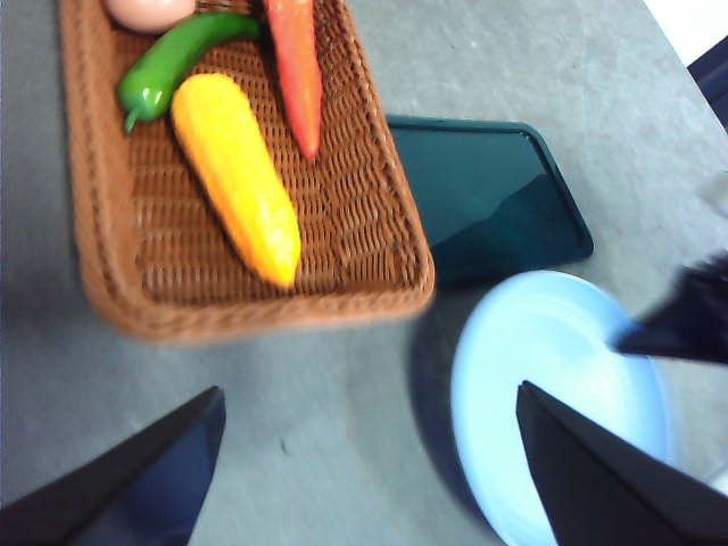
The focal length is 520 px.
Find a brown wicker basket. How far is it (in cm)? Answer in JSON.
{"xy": [163, 272], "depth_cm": 29.7}
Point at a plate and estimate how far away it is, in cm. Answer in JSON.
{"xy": [542, 327], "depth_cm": 43.2}
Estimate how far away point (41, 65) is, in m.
0.33
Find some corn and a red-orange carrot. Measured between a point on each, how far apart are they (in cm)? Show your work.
Corn: pixel (216, 125), depth ≈ 30.4 cm
Red-orange carrot: pixel (287, 17), depth ≈ 36.9 cm
Difference in the image plane ≈ 10.0 cm
Depth difference = 36.9 - 30.4 = 6.5 cm
Distance = sqrt(difference in the image plane^2 + depth difference^2) = sqrt(10.0^2 + 6.5^2) = 11.9 cm
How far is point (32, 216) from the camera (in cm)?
28.7
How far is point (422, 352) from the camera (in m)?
0.38
